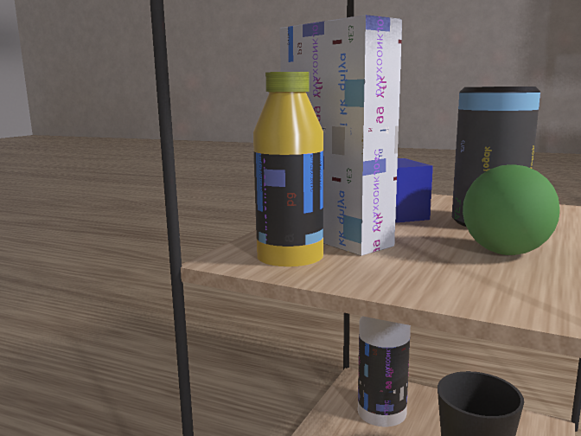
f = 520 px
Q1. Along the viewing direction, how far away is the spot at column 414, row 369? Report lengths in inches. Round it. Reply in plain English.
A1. Roughly 29 inches from the viewpoint.

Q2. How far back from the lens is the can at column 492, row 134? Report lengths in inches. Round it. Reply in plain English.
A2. Roughly 17 inches from the viewpoint.

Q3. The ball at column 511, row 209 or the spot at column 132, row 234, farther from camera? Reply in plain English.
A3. Probably the spot at column 132, row 234.

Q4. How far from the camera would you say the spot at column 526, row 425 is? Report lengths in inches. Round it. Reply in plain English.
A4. Approximately 23 inches.

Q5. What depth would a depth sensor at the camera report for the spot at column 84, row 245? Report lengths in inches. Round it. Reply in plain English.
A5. The camera is 53 inches from the spot at column 84, row 245.

